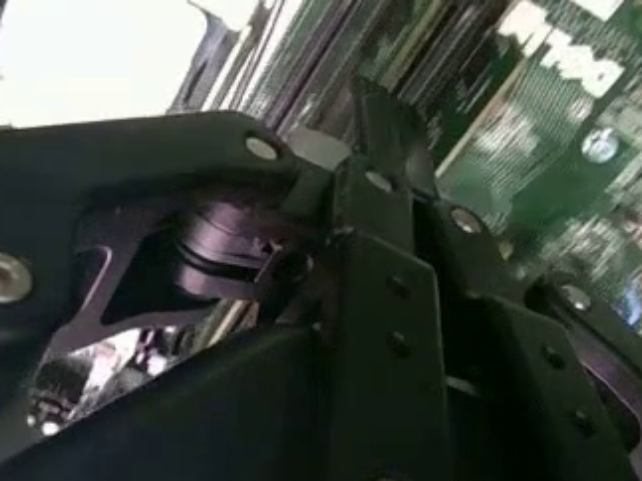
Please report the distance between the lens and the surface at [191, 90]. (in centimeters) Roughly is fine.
19 cm

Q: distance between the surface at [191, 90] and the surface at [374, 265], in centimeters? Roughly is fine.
11 cm

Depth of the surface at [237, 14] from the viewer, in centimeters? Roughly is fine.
18 cm

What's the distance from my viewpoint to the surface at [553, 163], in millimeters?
202 mm

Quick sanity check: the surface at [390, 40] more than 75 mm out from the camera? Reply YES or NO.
YES

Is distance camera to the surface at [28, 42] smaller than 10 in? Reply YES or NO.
YES

